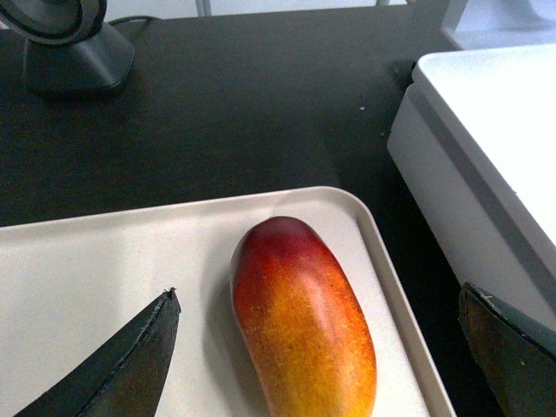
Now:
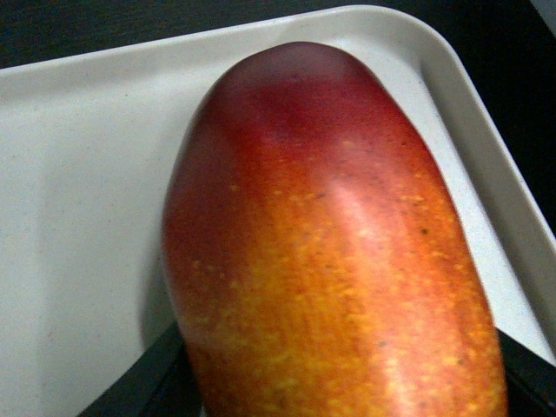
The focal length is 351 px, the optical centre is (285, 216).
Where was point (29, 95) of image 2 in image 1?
[151, 221]
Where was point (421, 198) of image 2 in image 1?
[330, 274]
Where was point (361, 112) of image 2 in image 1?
[307, 244]
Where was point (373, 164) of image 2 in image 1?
[309, 263]
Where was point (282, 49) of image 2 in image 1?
[281, 216]
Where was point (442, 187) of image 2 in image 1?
[336, 273]
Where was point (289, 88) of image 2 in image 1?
[282, 234]
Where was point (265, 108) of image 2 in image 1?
[272, 241]
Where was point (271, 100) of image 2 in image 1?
[275, 238]
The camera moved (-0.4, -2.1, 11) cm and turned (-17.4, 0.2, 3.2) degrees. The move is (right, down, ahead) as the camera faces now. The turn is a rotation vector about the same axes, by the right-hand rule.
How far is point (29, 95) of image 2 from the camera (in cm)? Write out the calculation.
Same point in image 1: (151, 221)
Lens distortion: small
Without the rotation = (151, 221) rotated by (17.4, -0.2, -3.2) degrees = (142, 120)
Shift in x = 142 − 29 = 113 px
Pixels from centre = 142 − 285 = -143 px
Depth = (focal length × move right − pixels from centre × move ahead) / shift = (351 × (-0.4) − (-143) × 11) / 113 = (-140.4 − (-1573)) / 113 = 1432.6 / 113 = 12.7 cm
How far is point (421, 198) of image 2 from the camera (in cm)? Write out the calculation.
Same point in image 1: (330, 274)
Lens distortion: small
Without the rotation = (330, 274) rotated by (17.4, -0.2, -3.2) degrees = (329, 164)
Shift in x = 329 − 421 = -92 px
Pixels from centre = 329 − 285 = 44 px
Depth = (focal length × move right − pixels from centre × move ahead) / shift = (351 × (-0.4) − 44 × 11) / (-92) = (-140.4 − 484) / (-92) = -624.4 / (-92) = 6.8 cm
